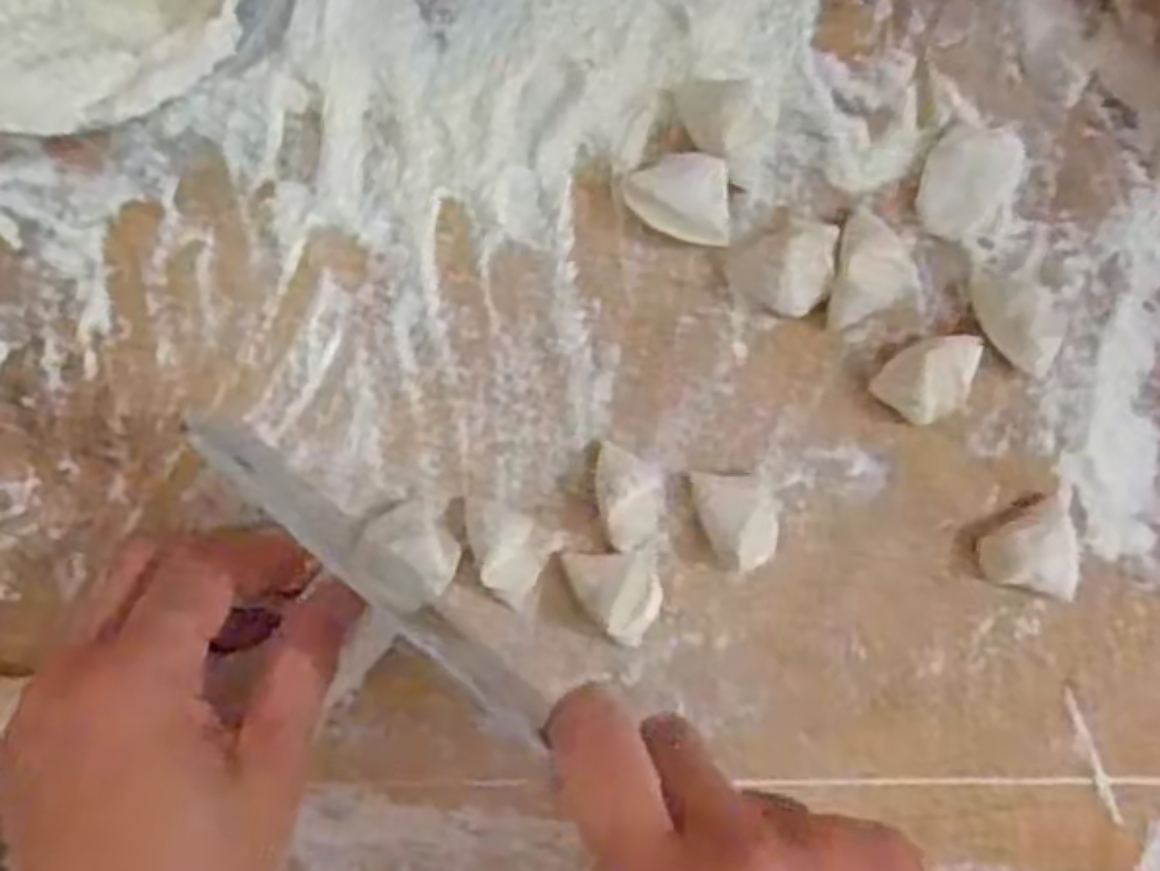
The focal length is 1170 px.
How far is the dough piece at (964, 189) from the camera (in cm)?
35.7
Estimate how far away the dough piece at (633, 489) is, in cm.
36.1
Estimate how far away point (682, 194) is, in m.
0.349
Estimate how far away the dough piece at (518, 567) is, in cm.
36.7
